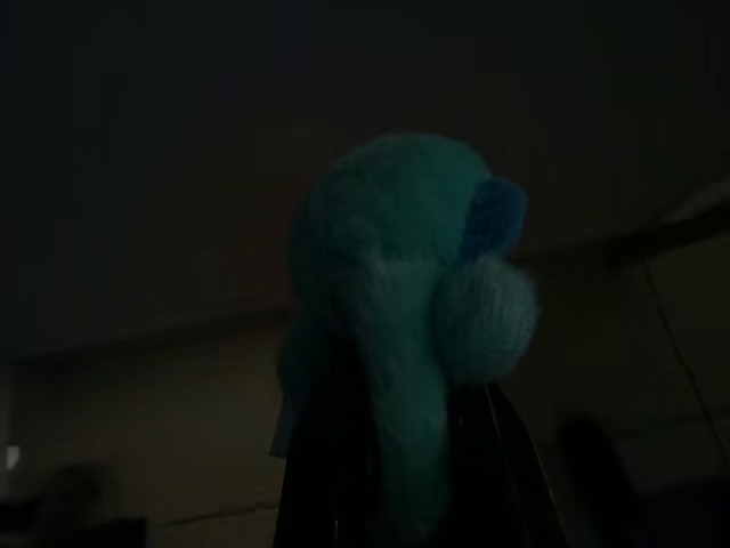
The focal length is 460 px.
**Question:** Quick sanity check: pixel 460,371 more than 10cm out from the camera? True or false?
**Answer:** False

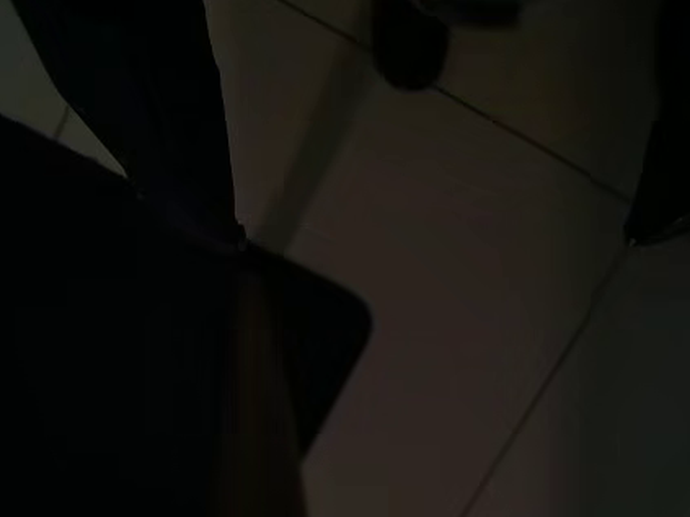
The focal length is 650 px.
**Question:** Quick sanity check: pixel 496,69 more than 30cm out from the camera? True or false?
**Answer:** True

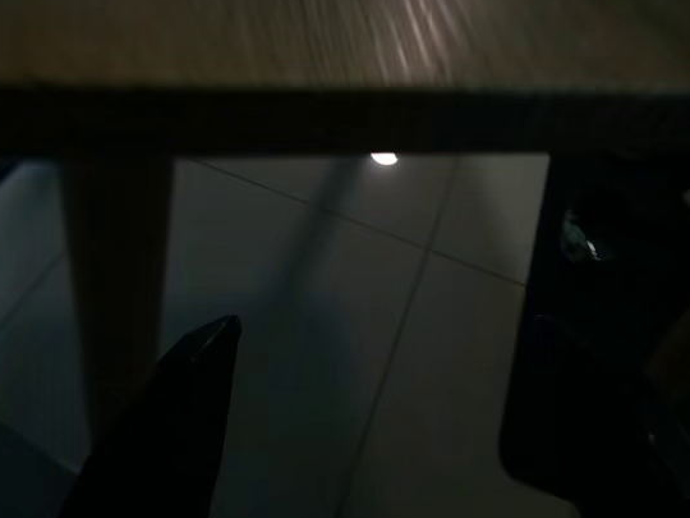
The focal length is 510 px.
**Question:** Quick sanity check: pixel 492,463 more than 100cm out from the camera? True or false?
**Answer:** False

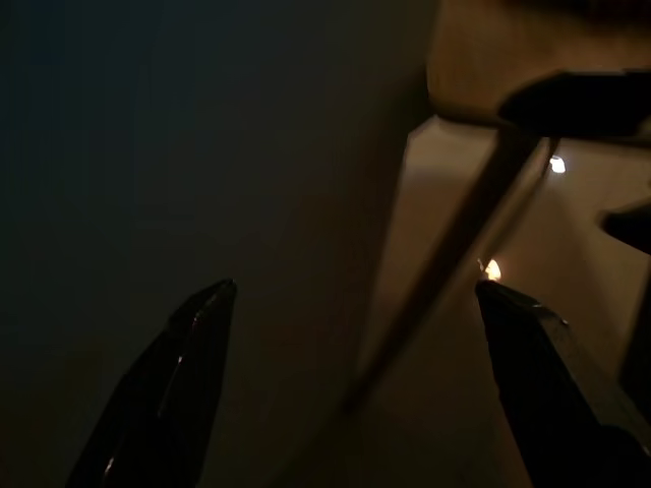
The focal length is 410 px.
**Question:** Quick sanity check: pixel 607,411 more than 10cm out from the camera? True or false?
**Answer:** False

